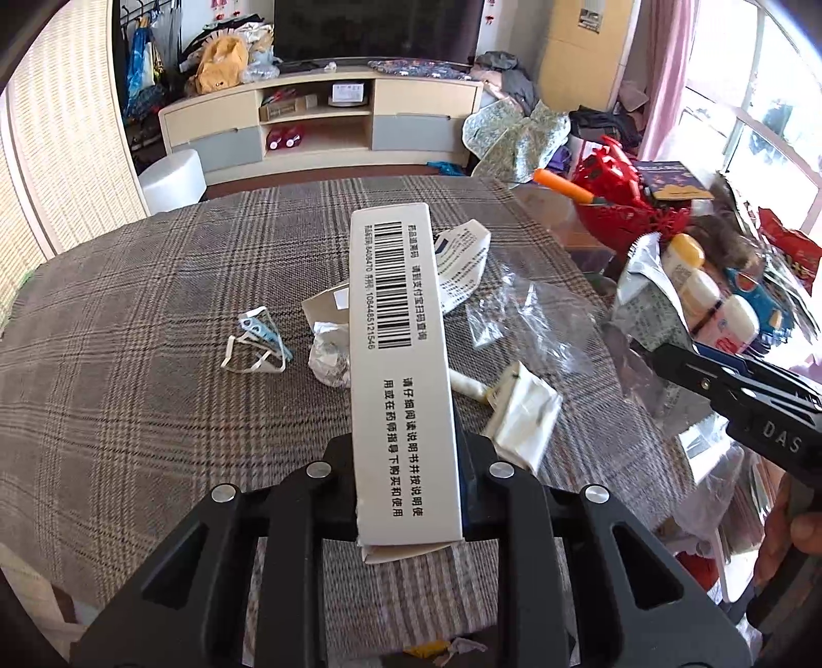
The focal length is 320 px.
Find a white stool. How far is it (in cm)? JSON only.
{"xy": [172, 178], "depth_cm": 81.9}
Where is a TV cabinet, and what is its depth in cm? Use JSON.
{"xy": [319, 124], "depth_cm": 128.9}
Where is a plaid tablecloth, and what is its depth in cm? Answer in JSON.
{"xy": [154, 334], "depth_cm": 23.4}
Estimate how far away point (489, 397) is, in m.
0.224
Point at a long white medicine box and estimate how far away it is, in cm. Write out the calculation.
Location: (398, 360)
Edge pixels: (352, 378), (449, 371)
Size in pixels = sqrt((449 - 352)**2 + (378 - 371)**2) = 97 px
Actual size ~ 2.4 cm
Distance = focal length * actual size / size in pixels = 320 * 2.4 / 97 = 7.9 cm
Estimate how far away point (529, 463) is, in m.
0.163
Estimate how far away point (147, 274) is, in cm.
28.1
